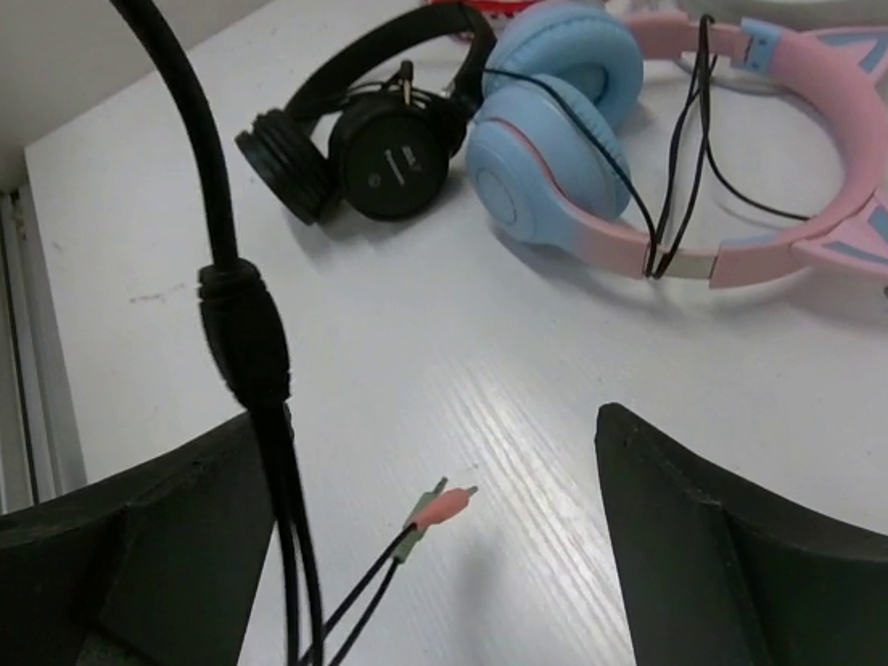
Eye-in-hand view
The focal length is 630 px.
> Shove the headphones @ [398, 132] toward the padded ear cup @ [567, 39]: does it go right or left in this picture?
right
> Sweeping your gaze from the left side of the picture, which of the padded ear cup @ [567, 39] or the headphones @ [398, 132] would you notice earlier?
the headphones
